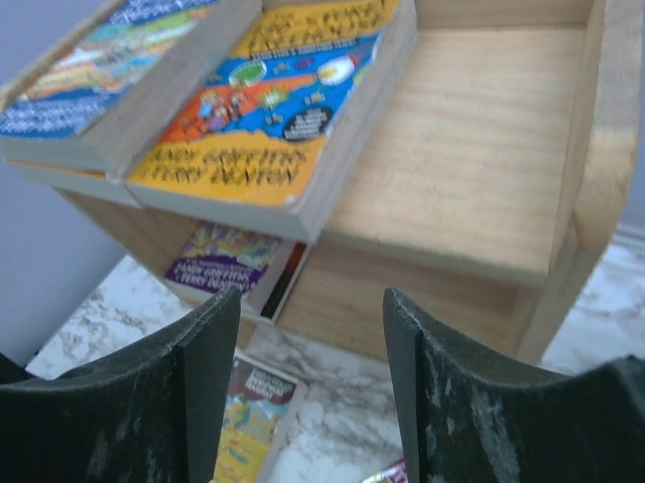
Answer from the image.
fingertips → the yellow book near (249, 158) (meters): 0.104
